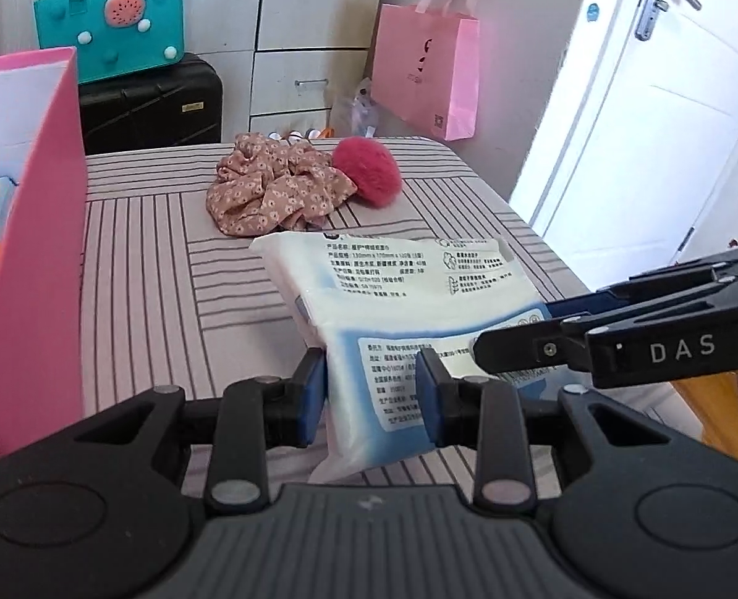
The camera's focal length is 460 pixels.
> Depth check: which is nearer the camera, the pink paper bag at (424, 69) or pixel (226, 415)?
Pixel (226, 415), I think.
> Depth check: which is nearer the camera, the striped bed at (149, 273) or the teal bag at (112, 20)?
The striped bed, I think.
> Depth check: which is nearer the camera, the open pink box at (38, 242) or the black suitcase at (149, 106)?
The open pink box, I think.
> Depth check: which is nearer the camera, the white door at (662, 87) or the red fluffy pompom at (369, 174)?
The red fluffy pompom, I think.
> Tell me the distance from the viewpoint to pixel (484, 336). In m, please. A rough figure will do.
It's roughly 0.19 meters from the lens.
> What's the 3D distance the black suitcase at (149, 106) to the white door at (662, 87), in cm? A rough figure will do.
109 centimeters
